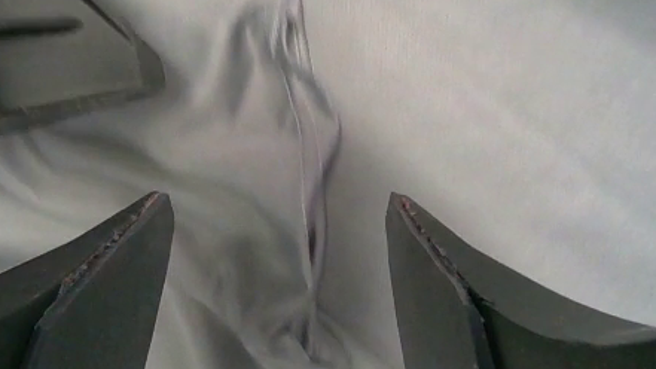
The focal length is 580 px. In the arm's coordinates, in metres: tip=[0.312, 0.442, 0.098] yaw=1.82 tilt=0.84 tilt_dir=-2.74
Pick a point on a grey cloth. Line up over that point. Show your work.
Grey cloth: at (311, 149)
Where the gripper would land: (320, 176)
Offset right in the image ≈ -0.004 m
Offset up in the image ≈ 0.010 m
Image right, in the arm's axes = (cos(yaw), sin(yaw)) = (cos(1.82), sin(1.82)) = (-0.247, 0.969)
Image up, in the arm's axes = (-sin(yaw), cos(yaw)) = (-0.969, -0.247)
Move = offset right · image right + offset up · image up = -0.004 · (-0.247, 0.969) + 0.010 · (-0.969, -0.247) = (-0.009, -0.006) m
Target = tip + move = (0.312, 0.442) + (-0.009, -0.006) = (0.303, 0.436) m
Distance to move = √((-0.009)² + (-0.006)²) = 0.011 m
Lined up to begin with (within 0.02 m)? 0.011 < 0.02, so yes
